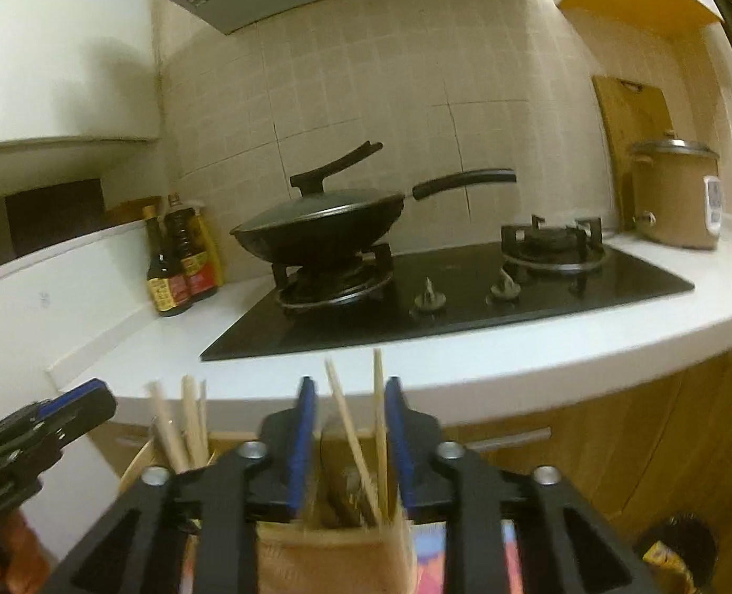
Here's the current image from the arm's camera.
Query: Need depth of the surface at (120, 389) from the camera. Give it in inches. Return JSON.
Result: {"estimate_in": 13.9}
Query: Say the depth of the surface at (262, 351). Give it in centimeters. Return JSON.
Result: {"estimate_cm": 38.9}
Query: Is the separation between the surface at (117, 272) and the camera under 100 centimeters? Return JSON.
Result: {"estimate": true}
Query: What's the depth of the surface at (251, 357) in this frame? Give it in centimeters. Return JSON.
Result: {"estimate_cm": 38.8}
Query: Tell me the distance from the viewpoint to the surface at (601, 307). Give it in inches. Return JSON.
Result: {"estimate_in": 12.5}
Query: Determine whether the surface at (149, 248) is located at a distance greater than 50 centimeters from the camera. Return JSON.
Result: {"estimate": true}
